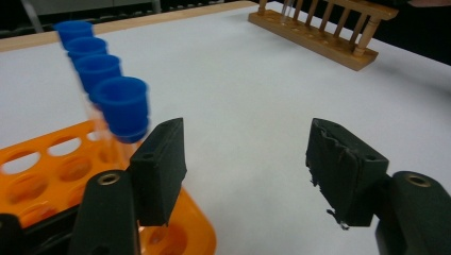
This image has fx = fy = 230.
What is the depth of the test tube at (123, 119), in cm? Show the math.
True size ≈ 1.4 cm
Opposite edges: (109, 126), (148, 108)
Size in pixels = √((148 − 109)² + (126 − 108)²) = 43 px
Depth = focal length × true size / size in pixels = 230 × 1.4 / 43 = 7.5 cm
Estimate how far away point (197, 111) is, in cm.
25.5
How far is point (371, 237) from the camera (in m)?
0.169
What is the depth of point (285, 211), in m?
0.178
